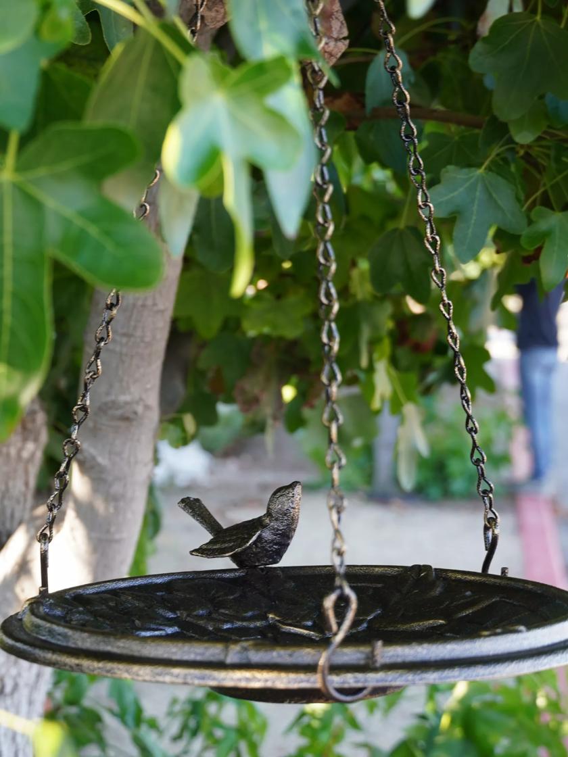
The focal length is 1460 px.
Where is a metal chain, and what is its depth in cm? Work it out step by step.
Position in the image: (82, 411)
Opposite edges: (40, 593), (155, 172)
Span in pixels = sqrt((155 - 40)**2 + (593 - 172)**2) = 436 px
True span ~ 24.9 cm
Distance = focal length * true span / span in pixels = 1460 * 24.9 / 436 = 83.4 cm
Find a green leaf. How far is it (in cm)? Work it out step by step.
Position in the image: (230, 138)
Opposite edges: (228, 68), (237, 295)
Span in pixels = sqrt((237 - 228)**2 + (295 - 68)**2) = 227 px
True span ~ 8.3 cm
Distance = focal length * true span / span in pixels = 1460 * 8.3 / 227 = 53.4 cm
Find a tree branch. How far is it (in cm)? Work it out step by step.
Position in the image: (414, 112)
Opposite edges: (329, 106), (484, 119)
Span in pixels = sqrt((484 - 329)**2 + (119 - 106)**2) = 156 px
True span ~ 10.7 cm
Distance = focal length * true span / span in pixels = 1460 * 10.7 / 156 = 100.1 cm
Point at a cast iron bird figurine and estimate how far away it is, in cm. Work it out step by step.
Position in the image: (251, 532)
Opposite edges: (190, 552), (296, 520)
Span in pixels = sqrt((296 - 190)**2 + (552 - 520)**2) = 111 px
True span ~ 6.4 cm
Distance = focal length * true span / span in pixels = 1460 * 6.4 / 111 = 84.2 cm
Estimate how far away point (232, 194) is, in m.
0.524
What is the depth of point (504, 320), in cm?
131.3
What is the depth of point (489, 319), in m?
1.294
